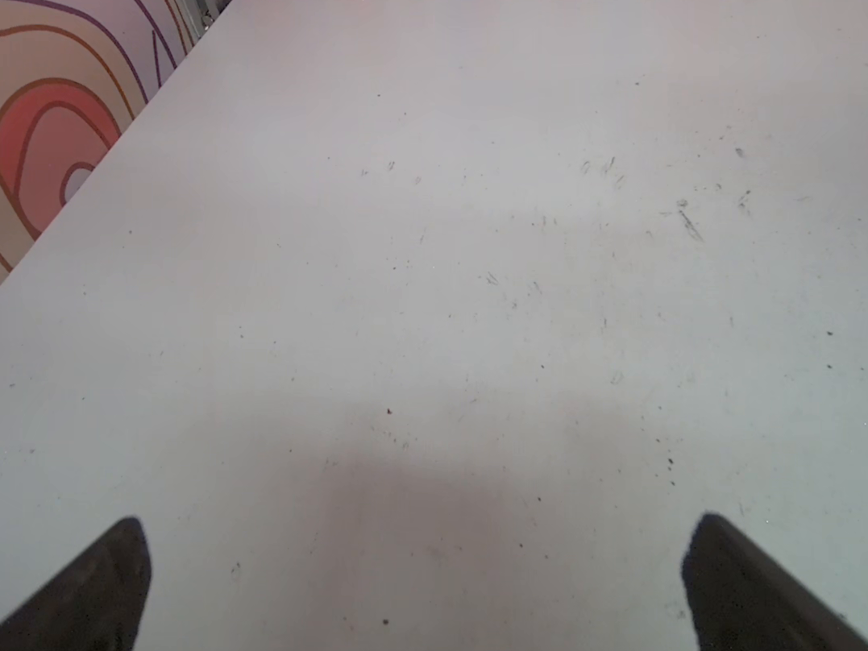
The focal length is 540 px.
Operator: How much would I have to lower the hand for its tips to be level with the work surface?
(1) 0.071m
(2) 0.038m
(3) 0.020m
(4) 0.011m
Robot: 1
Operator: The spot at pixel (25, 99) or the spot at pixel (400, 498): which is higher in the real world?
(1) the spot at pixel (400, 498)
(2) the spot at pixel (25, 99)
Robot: 2
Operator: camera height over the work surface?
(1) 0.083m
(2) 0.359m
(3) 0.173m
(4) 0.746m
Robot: 3
